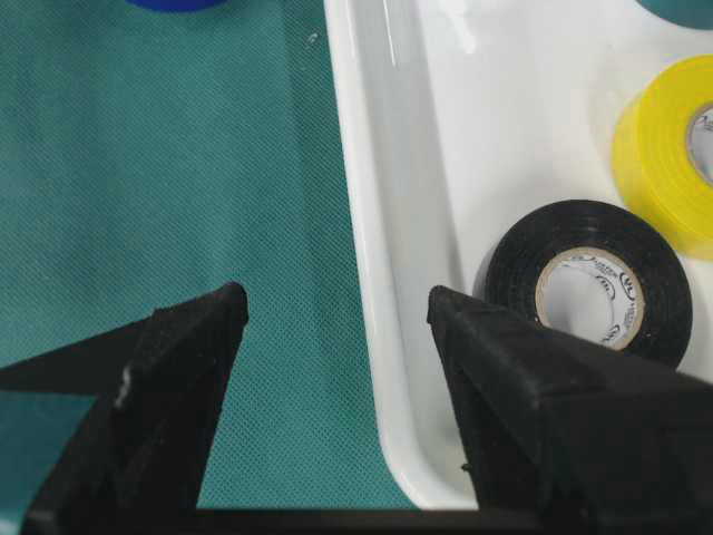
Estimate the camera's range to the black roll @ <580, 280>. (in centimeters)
25.8
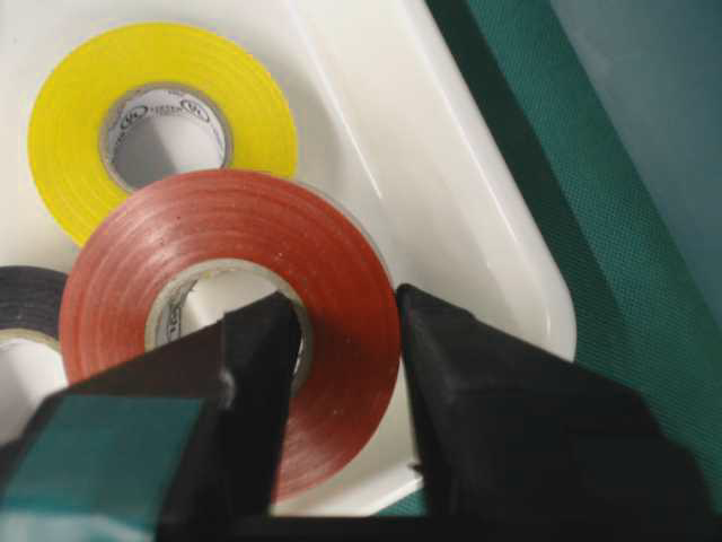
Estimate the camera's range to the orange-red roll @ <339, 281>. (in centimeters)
14.4
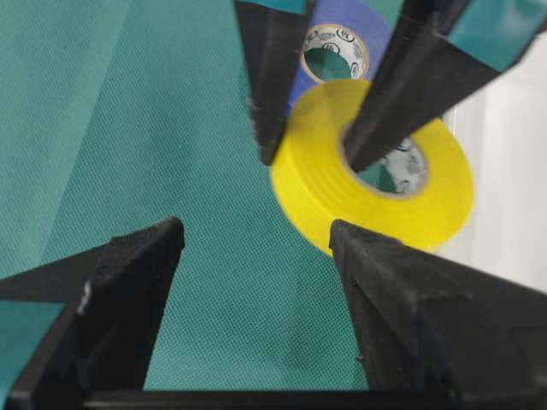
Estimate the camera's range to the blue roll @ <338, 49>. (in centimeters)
29.1
